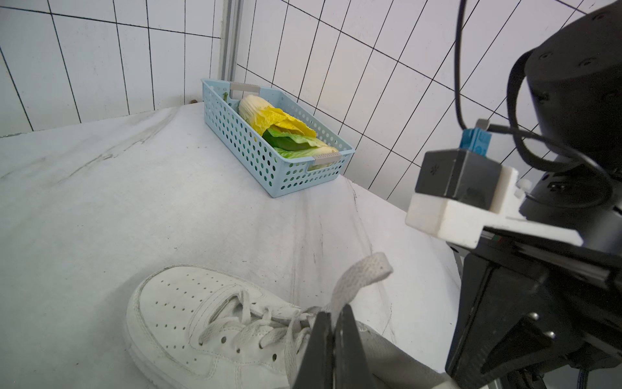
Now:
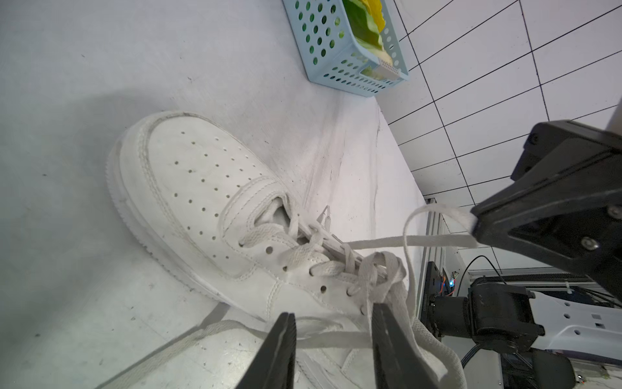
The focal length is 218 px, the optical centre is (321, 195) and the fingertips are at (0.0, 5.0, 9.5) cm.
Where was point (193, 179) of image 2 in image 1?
[167, 308]
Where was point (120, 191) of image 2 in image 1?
[128, 340]
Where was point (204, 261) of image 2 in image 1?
[182, 370]
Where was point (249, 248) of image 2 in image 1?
[207, 344]
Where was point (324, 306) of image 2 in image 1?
[278, 373]
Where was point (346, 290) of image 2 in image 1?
[290, 349]
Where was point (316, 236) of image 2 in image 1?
[266, 314]
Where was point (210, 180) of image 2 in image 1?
[179, 304]
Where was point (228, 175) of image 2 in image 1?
[193, 296]
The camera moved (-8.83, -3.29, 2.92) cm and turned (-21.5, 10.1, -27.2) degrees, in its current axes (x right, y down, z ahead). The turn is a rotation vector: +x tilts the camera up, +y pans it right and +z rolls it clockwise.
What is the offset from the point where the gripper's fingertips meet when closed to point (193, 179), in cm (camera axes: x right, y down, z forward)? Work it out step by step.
In image 1: (167, 308)
Lens distortion: small
With the camera's turn undone = (167, 308) rotated by (21.5, -10.1, 27.2) degrees = (92, 133)
Shift in x = 92 − 193 = -101 px
Pixels from centre = 92 − 321 = -229 px
Depth = (focal length × move right − pixels from centre × move ahead) ÷ shift = (218 × (-8.83) − (-229) × 2.92) ÷ (-101) = (-1924.94 − (-668.68)) ÷ (-101) = -1256.26 ÷ (-101) = 12.4 cm
Right of the camera = (x − centre x) × depth ÷ focal length = (193 − 321) × 12.4 ÷ 218 = -7.3 cm
Down from the camera = (y − centre y) × depth ÷ focal length = (179 − 195) × 12.4 ÷ 218 = -0.9 cm
Offset = (right, down, depth) − fingertips = (-7.3, -0.9, 12.4) − (0.0, 5.0, 9.5) = (-7.3, -5.9, 2.9) cm
Between the fingers? no
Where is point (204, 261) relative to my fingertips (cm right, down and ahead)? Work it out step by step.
In image 1: (182, 370)
Lens distortion: small
With the camera's turn undone = (182, 370) rotated by (21.5, -10.1, 27.2) degrees = (100, 196)
Shift in x = 100 − 204 = -104 px
Pixels from centre = 100 − 321 = -221 px
Depth = (focal length × move right − pixels from centre × move ahead) ÷ shift = (218 × (-8.83) − (-221) × 2.92) ÷ (-104) = (-1924.94 − (-645.32)) ÷ (-104) = -1279.62 ÷ (-104) = 12.3 cm
Right of the camera ≈ -6.7 cm
Down from the camera ≈ 3.5 cm
Offset = (right, down, depth) − fingertips = (-6.7, 3.5, 12.3) − (0.0, 5.0, 9.5) = (-6.7, -1.5, 2.8) cm
Between the fingers? no
